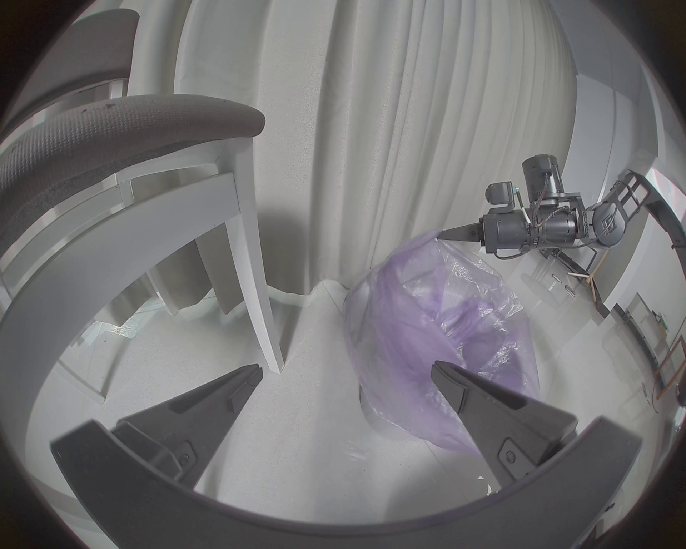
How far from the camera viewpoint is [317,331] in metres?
0.488

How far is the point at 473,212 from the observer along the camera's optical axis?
694mm

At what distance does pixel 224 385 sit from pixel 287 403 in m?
0.350

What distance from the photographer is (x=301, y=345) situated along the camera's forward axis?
447 mm

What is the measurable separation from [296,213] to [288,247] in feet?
0.305

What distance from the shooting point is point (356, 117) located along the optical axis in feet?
1.119

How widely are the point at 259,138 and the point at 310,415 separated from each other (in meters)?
0.583

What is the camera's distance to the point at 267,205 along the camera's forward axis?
40.2 cm

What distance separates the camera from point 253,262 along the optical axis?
0.205m

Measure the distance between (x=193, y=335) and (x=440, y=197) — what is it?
0.911 m

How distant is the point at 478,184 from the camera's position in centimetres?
59.1

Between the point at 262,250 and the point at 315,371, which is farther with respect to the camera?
the point at 262,250

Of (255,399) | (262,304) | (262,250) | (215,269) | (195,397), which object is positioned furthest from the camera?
(262,250)

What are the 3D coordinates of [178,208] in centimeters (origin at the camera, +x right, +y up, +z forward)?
(-9.5, 3.9, 8.2)

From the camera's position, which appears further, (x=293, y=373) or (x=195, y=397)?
(x=293, y=373)

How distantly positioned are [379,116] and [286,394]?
24.37 inches

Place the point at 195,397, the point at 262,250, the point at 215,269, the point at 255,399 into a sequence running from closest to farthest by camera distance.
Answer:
1. the point at 195,397
2. the point at 255,399
3. the point at 215,269
4. the point at 262,250

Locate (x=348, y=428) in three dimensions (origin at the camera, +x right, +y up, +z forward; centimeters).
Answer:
(1.4, -30.6, 30.6)

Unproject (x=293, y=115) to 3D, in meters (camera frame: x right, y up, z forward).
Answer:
(-0.092, 0.307, 0.279)

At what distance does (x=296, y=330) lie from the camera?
48.0 cm

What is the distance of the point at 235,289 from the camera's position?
0.454 metres

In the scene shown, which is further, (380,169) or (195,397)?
(380,169)

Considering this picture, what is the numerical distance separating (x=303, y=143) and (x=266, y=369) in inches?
19.27
